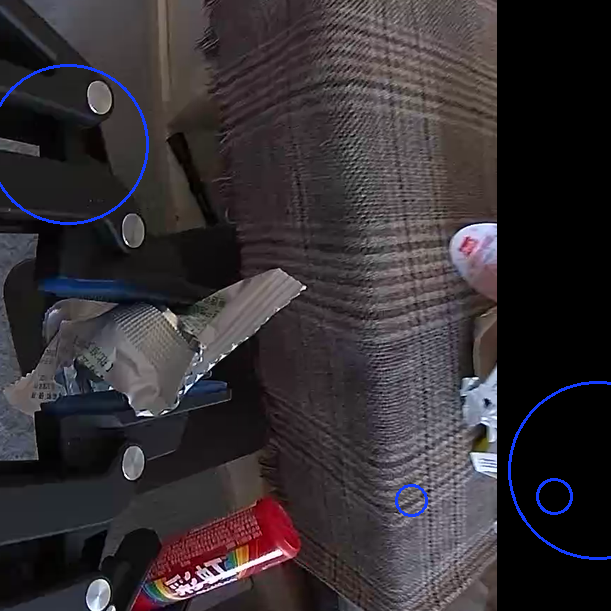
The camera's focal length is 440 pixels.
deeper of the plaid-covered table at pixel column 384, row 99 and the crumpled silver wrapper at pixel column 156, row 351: The plaid-covered table
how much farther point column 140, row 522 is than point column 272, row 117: 0.294 meters
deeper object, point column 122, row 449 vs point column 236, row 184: Point column 236, row 184
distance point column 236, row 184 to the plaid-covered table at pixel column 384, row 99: 0.131 meters
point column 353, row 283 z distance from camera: 0.218 meters
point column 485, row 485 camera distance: 0.278 meters
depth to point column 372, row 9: 0.201 meters
